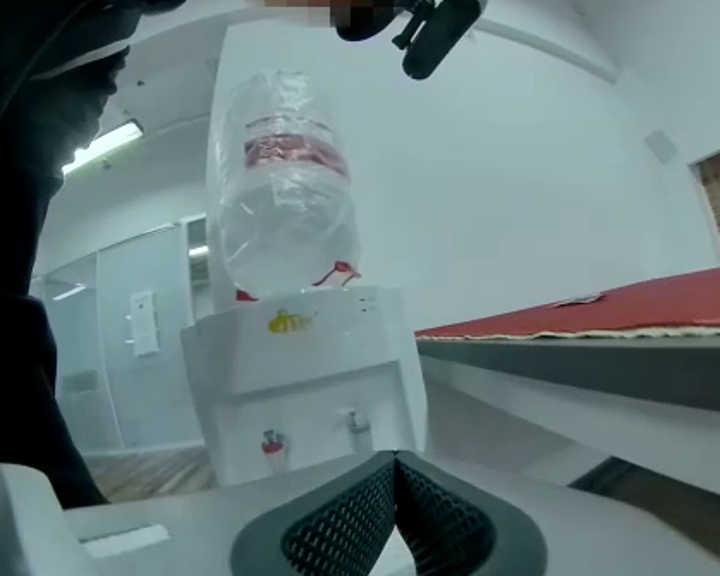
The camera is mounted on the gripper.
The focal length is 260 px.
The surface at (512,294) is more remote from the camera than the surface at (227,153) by 0.258m.
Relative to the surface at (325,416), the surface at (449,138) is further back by 0.436m.
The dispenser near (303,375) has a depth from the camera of 0.282m.
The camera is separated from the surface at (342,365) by 0.289m.
